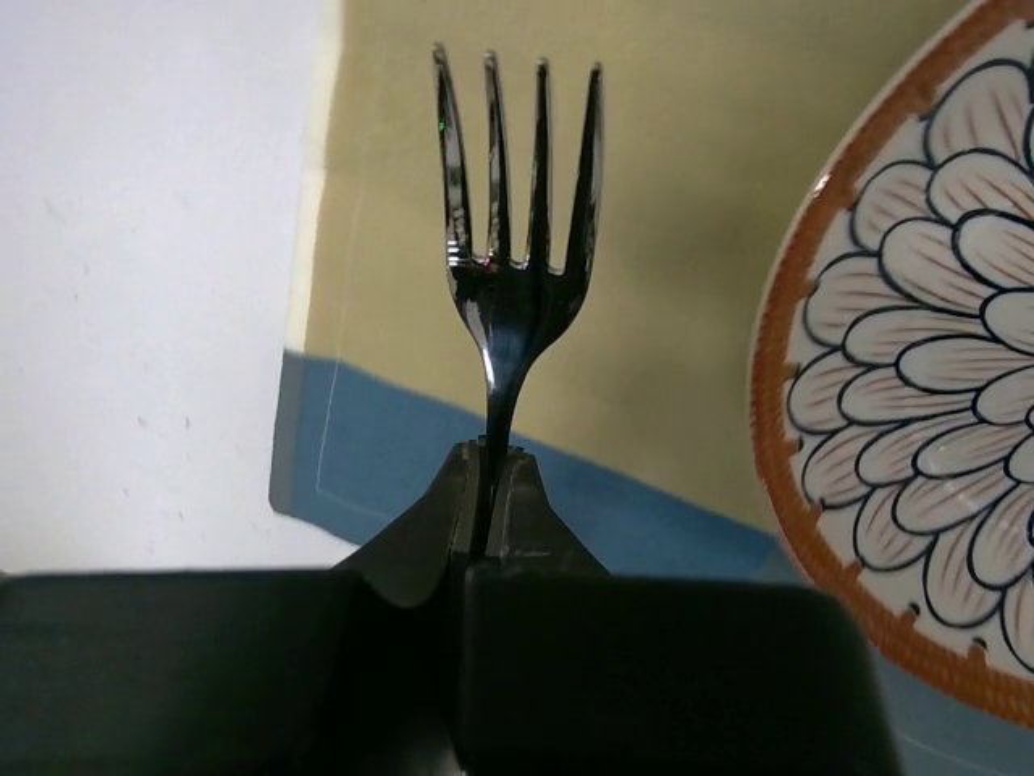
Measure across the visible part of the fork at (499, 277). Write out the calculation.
True size: about 3.0 cm
Opposite edges: (449, 281), (589, 272)
Apparent size = sqrt((589 - 449)^2 + (281 - 272)^2) = 140 px
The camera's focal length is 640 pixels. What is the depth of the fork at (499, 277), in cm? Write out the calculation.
Distance from the camera = focal length * true size / apparent size = 640 * 3.0 / 140 = 13.7 cm
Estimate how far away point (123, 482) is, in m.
0.306
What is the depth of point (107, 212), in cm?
23.9
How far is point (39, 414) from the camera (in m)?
0.304
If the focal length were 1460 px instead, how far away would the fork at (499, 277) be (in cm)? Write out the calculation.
Distance from the camera = focal length * true size / apparent size = 1460 * 3.0 / 140 = 31.3 cm
